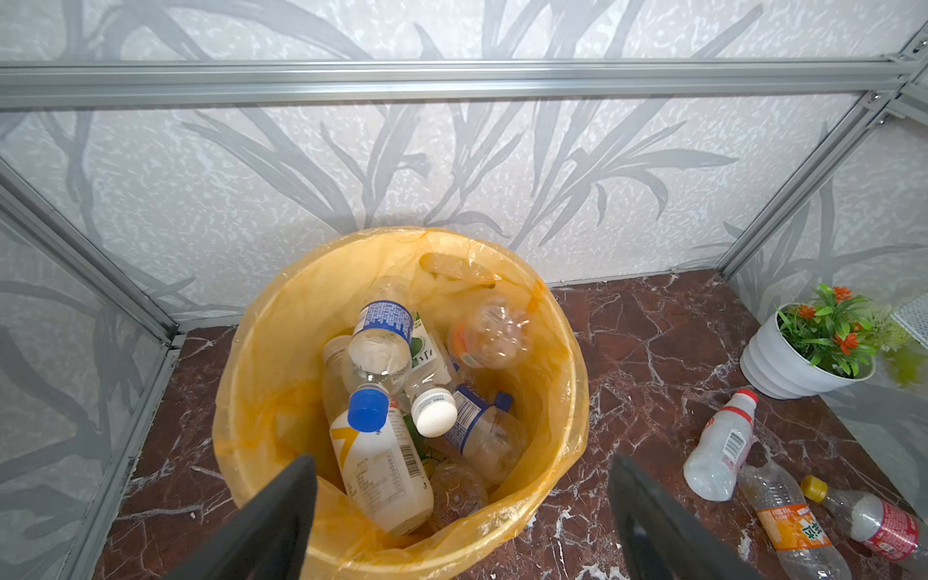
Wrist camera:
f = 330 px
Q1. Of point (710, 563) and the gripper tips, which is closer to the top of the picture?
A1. The gripper tips are closer to the top edge than point (710, 563).

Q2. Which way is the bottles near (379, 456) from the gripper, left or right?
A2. Left, that's it.

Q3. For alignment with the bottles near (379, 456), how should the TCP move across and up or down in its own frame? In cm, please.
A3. It's 7.1 cm left and 15.8 cm down.

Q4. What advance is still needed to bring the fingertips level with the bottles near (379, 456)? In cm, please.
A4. Close to 12.5 cm.

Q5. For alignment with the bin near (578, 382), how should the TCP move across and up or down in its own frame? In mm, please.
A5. It's 86 mm right and 79 mm down in the gripper's frame.

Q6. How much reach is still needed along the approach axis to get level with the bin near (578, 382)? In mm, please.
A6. About 123 mm along the axis.

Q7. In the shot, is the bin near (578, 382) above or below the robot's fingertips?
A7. The bin near (578, 382) appears above the robot's fingertips in the shot.

